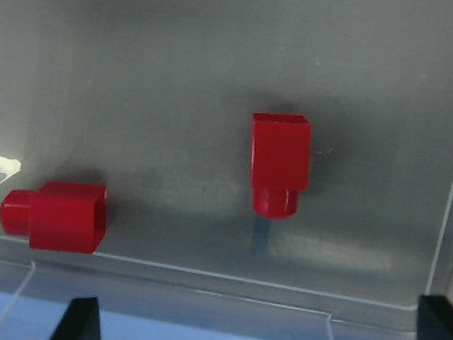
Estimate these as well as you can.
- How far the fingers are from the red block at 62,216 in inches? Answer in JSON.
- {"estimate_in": 6.5}
